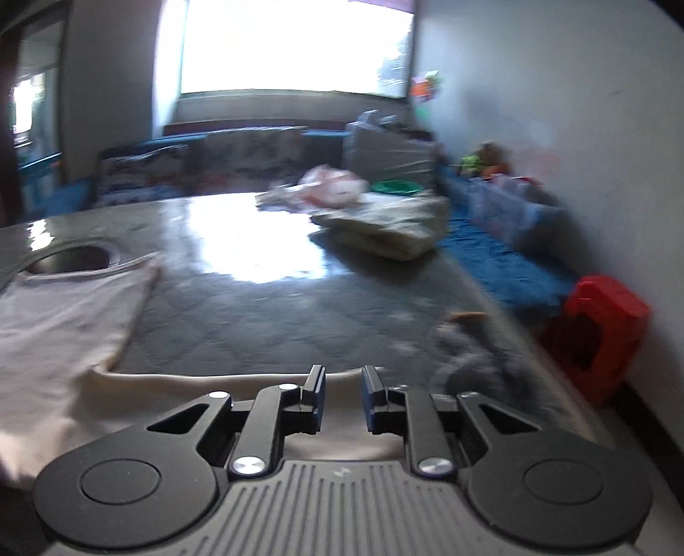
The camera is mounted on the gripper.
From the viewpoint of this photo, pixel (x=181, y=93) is 2.076 metres away.
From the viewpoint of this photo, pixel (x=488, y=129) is 1.667 metres away.
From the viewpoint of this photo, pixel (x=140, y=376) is 0.196 metres away.
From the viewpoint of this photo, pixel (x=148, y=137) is 1.642 metres away.
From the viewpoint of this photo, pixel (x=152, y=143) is 1.582 metres away.
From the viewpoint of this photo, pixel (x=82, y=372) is 0.189 metres away.
